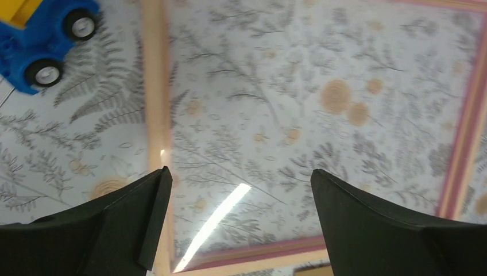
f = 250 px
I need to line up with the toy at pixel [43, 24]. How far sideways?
left: 14.6 centimetres
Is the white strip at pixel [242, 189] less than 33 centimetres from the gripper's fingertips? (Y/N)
Y
